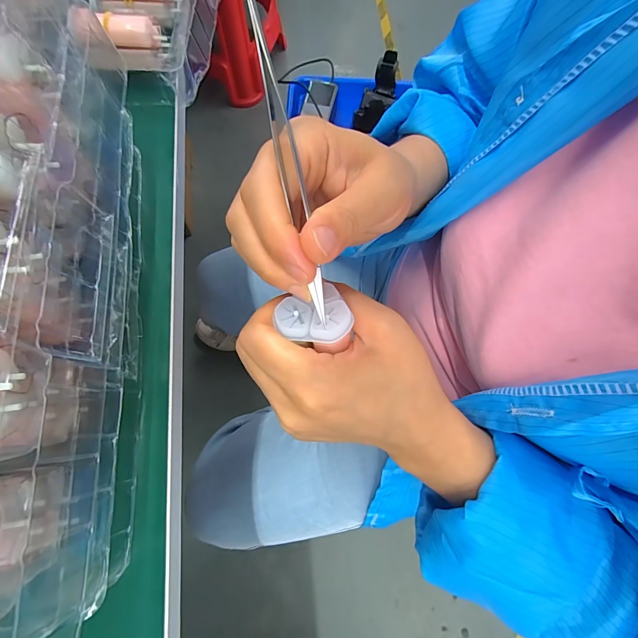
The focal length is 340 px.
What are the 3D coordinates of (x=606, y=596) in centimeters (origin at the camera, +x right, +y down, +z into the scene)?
(14.9, 14.4, 18.1)

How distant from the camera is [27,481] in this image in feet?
0.49

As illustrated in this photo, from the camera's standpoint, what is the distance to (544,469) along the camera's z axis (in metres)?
0.19

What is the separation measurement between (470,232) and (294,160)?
0.12 m

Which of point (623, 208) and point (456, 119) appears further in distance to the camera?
point (456, 119)

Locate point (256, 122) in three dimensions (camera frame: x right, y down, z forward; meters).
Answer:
(-0.221, -0.694, 1.205)

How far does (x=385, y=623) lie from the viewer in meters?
0.75

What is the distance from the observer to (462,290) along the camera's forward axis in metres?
0.22

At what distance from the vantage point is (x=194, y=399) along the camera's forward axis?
2.773ft

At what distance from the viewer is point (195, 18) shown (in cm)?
26.6

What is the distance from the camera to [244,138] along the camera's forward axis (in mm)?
1173

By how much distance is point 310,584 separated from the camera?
0.76 meters

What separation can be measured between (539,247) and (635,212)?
3.6 cm

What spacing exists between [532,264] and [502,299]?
0.02 meters

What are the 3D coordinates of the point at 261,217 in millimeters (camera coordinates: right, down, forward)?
(-23, -40, 134)

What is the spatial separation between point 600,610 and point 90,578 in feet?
0.83

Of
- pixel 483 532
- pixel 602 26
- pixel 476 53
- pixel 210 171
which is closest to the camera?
pixel 602 26

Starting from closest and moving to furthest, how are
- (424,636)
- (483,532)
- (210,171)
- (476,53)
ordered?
(483,532), (476,53), (424,636), (210,171)

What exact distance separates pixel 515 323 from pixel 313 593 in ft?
2.72

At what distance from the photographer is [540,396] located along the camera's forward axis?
0.17 meters

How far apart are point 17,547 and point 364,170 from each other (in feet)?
0.71

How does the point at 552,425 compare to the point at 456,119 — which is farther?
the point at 456,119

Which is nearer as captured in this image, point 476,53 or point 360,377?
point 360,377
